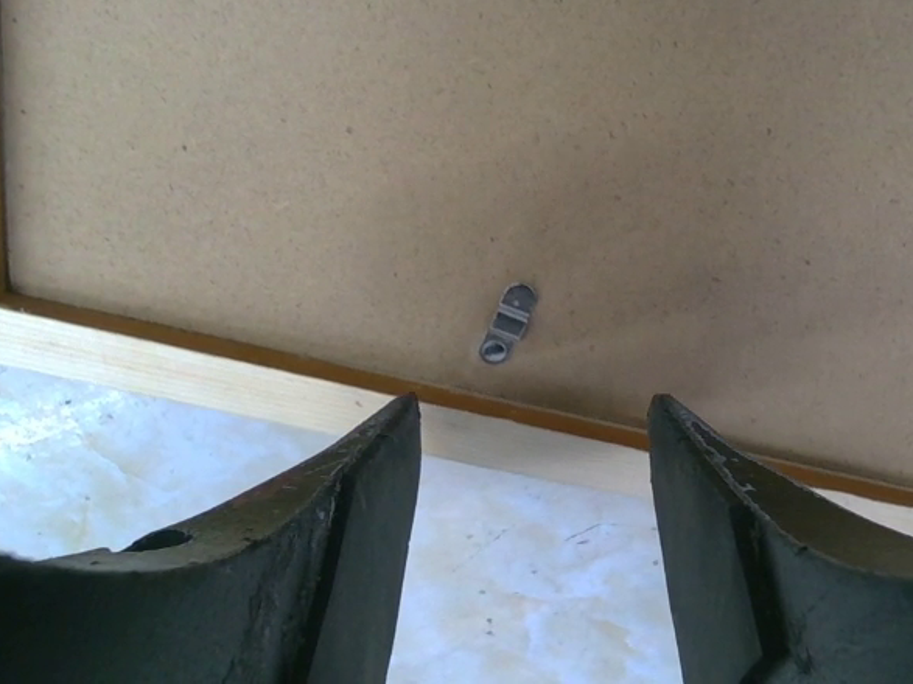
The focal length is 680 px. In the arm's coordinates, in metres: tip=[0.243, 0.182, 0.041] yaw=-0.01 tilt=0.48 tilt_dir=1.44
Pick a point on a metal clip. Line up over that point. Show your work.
Metal clip: pixel (517, 303)
Where the gripper would land: (530, 367)
Error right in the image ≈ -0.003 m
Error up in the image ≈ 0.018 m
Image right, in the arm's axes = (cos(yaw), sin(yaw)) = (cos(-0.01), sin(-0.01)) = (1.000, -0.010)
Image up, in the arm's axes = (-sin(yaw), cos(yaw)) = (0.010, 1.000)
Move = error right × image right + error up × image up = -0.003 × (1.000, -0.010) + 0.018 × (0.010, 1.000) = (-0.003, 0.018) m
Goal = tip + move = (0.243, 0.182) + (-0.003, 0.018) = (0.240, 0.200) m
Length of the move = √((-0.003)² + 0.018²) = 0.018 m
Lined up already (within 0.02 m)? 0.018 < 0.02, so yes
